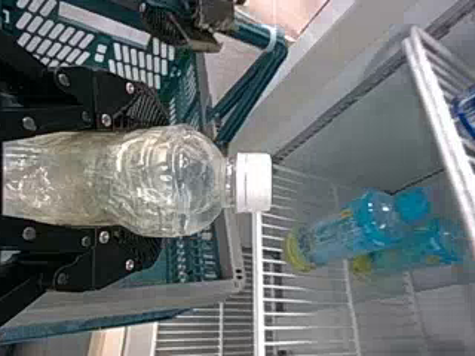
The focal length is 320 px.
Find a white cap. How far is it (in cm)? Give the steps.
Position in the image: (253, 163)
Edges: (253, 153), (253, 211)
Span in pixels = 211 - 153 = 58 px
Physical span ≈ 2.8 cm
Distance = focal length * physical span / span in pixels = 320 * 2.8 / 58 = 15.4 cm
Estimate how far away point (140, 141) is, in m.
0.139
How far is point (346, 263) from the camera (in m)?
0.535
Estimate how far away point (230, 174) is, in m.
0.155
